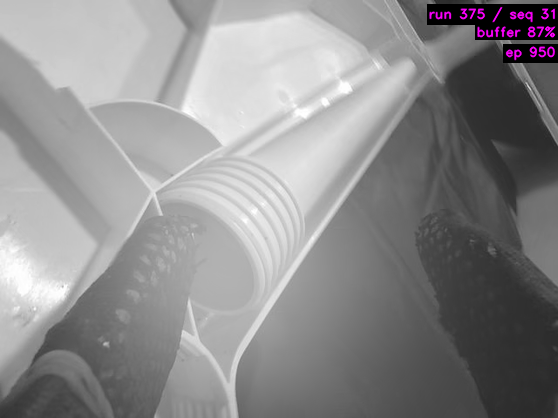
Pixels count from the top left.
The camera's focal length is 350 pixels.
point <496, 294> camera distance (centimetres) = 7
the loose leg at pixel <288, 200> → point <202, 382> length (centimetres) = 6
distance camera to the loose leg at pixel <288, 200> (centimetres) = 11
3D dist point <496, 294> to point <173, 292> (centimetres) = 6
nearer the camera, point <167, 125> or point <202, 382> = point <202, 382>
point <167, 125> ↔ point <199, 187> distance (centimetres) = 5
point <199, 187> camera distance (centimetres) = 10
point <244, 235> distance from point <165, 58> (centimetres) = 12
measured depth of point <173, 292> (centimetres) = 7
